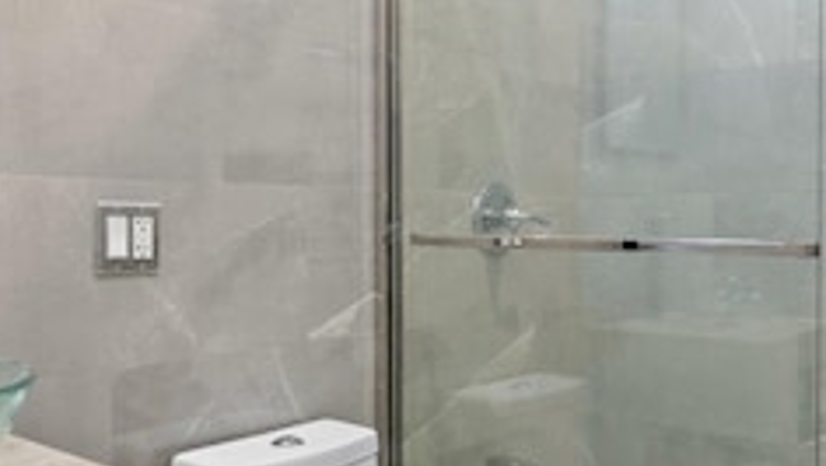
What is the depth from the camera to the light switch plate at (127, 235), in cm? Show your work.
Edge pixels: (127, 201), (127, 277)
Physical size across the view ~ 12.3 cm
Size in the image = 277 - 201 = 76 px
Focal length ~ 970 px
Depth = focal length * physical size / size in the image = 970 * 12.3 / 76 = 157.0 cm
